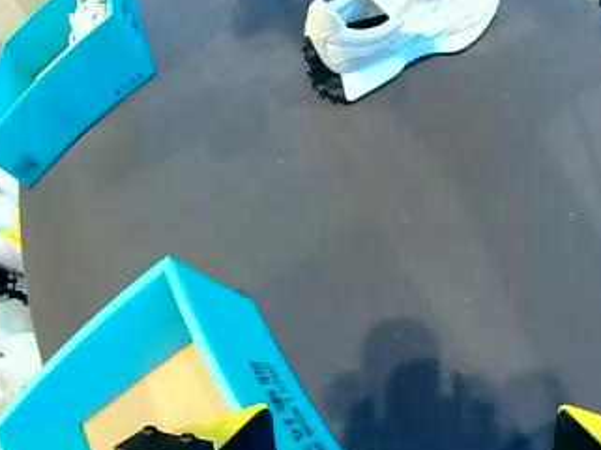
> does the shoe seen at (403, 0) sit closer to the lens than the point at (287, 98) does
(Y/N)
Y
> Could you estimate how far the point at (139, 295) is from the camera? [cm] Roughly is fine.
about 27 cm
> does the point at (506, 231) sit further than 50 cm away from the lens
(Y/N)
N
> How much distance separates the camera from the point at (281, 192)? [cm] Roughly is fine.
about 43 cm
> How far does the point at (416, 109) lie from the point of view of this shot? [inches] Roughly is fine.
about 17 in
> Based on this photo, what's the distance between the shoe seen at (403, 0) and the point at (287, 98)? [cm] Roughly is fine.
about 18 cm
